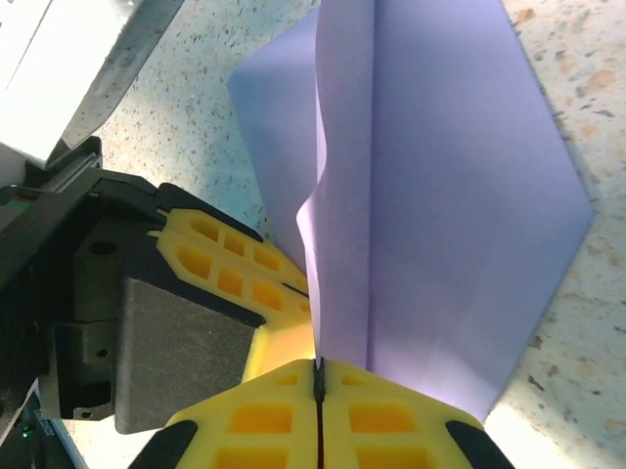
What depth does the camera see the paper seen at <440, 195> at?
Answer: 108 millimeters
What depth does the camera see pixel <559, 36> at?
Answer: 88 millimeters
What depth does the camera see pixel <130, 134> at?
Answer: 234 millimeters
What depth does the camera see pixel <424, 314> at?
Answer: 113 millimeters
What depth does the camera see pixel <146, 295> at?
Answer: 88 millimeters
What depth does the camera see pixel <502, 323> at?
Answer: 99 millimeters
